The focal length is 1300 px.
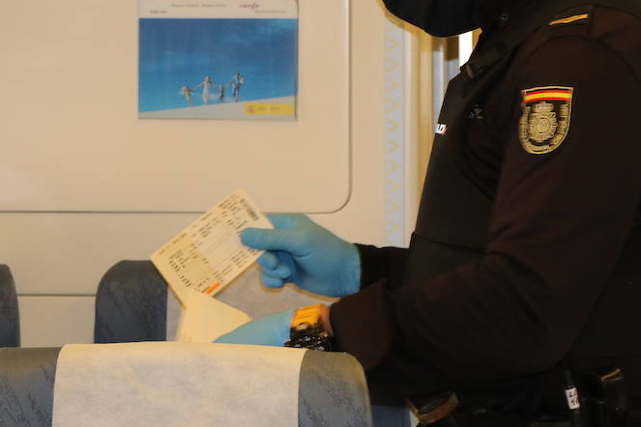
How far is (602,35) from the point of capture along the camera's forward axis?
2.09m

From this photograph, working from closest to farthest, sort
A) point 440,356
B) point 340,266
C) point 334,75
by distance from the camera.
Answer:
point 440,356 → point 340,266 → point 334,75

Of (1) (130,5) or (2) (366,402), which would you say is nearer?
(2) (366,402)

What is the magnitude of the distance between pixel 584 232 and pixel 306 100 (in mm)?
1549

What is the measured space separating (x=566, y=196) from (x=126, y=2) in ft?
6.03

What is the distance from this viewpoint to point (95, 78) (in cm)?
355

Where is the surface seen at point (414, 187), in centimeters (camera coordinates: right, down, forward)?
(24, -7, 344)

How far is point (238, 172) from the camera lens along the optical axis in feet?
11.5

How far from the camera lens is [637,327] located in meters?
2.23

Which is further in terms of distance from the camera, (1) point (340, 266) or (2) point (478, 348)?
(1) point (340, 266)

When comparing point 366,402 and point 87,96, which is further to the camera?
point 87,96

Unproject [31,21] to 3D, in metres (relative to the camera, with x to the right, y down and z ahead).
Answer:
(-0.81, -0.54, 3.56)

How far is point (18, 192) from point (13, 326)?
0.52 m

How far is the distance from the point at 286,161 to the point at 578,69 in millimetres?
1509

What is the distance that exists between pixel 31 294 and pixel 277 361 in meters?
1.91

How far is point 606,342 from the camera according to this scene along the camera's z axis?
2229mm

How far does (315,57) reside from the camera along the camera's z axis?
136 inches

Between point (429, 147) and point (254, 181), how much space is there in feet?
1.61

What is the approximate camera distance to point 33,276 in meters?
3.60

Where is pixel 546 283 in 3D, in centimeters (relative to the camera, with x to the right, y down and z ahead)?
(34, 11, 203)

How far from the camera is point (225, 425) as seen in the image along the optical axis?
1.84m

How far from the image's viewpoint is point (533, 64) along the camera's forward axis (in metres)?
2.12

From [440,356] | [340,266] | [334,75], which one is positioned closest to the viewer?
[440,356]
